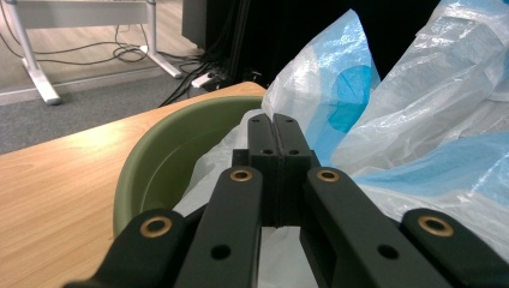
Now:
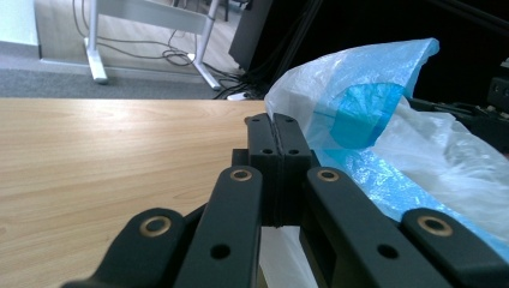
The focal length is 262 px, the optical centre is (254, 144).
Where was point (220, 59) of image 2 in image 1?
[175, 43]
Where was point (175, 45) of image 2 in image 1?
[124, 40]
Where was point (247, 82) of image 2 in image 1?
[209, 61]
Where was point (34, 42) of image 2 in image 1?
out of view
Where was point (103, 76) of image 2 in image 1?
[55, 95]
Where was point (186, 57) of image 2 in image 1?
[139, 50]
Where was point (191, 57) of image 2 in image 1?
[144, 49]
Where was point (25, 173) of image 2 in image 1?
out of view
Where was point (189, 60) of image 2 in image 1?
[142, 53]
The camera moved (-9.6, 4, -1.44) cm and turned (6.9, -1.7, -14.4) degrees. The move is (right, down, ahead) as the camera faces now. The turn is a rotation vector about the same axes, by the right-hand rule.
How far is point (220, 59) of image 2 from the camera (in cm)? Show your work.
Match in image 1: (175, 43)
Lens distortion: small
With the camera's turn undone = (175, 43) rotated by (-6.9, 1.7, 14.4) degrees = (209, 64)
Disparity in x = 209 - 220 = -11 px
Pixels from centre = 209 - 254 = -45 px
Depth = (focal length * move right - pixels from centre * move ahead) / disparity = (262 * (-9.6) - (-45) * (-1.44)) / (-11) = (-2515.2 - 64.8) / (-11) = -2580 / (-11) = 234.5 cm
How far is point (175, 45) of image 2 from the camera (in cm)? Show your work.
Match in image 1: (124, 40)
Lens distortion: small
With the camera's turn undone = (124, 40) rotated by (-6.9, 1.7, 14.4) degrees = (163, 50)
Disparity in x = 163 - 175 = -12 px
Pixels from centre = 163 - 254 = -91 px
Depth = (focal length * move right - pixels from centre * move ahead) / disparity = (262 * (-9.6) - (-91) * (-1.44)) / (-12) = (-2515.2 - 131.04) / (-12) = -2646.24 / (-12) = 220.5 cm
